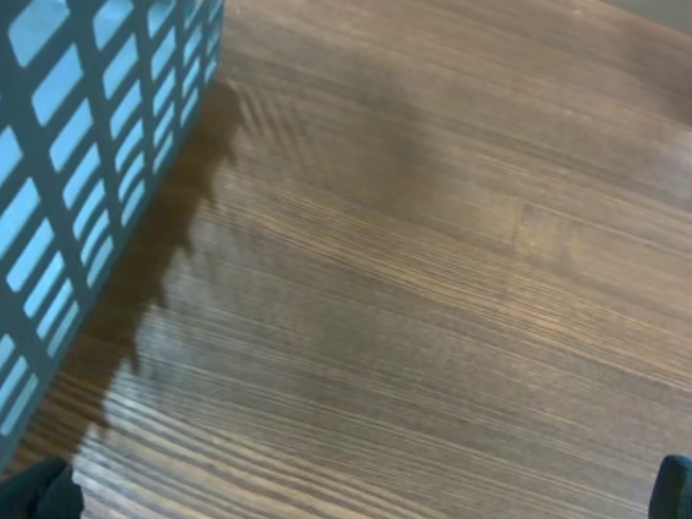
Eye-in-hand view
### In gripper-forward terms, how far away is the grey basket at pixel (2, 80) from the tips? I need it in metres.
0.080 meters forward.

### Shift the hand to face the grey basket: how much over and up or down? I need it in metres.
Adjust 0.091 meters left and 0.056 meters up.

